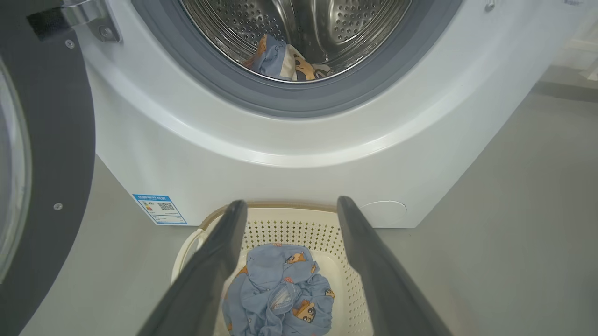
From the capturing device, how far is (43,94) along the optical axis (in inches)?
6.60

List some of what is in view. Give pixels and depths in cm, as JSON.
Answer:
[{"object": "open door", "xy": [41, 153], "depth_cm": 17.3}, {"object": "clothes", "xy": [280, 291], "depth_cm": 38.7}]

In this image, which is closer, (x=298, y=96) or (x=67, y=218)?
(x=67, y=218)

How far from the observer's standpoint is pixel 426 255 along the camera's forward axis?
18.28 inches

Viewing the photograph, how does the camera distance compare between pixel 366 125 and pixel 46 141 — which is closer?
pixel 46 141

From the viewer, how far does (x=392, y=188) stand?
1.274 feet

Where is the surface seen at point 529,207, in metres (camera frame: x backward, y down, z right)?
(-0.540, 0.113, 0.569)

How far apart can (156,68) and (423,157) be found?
1.188 ft

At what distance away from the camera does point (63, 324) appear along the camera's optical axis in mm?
367

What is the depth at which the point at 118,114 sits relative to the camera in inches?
10.56

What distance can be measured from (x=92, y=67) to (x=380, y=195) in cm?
42.7

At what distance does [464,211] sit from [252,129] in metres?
0.531

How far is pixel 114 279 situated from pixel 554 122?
1372mm

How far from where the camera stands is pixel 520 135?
727mm

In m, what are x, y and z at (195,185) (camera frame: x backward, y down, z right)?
(-0.369, 0.038, -0.163)

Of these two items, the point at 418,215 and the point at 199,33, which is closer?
the point at 199,33

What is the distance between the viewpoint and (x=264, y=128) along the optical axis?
0.309m

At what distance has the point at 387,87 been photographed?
0.268 m
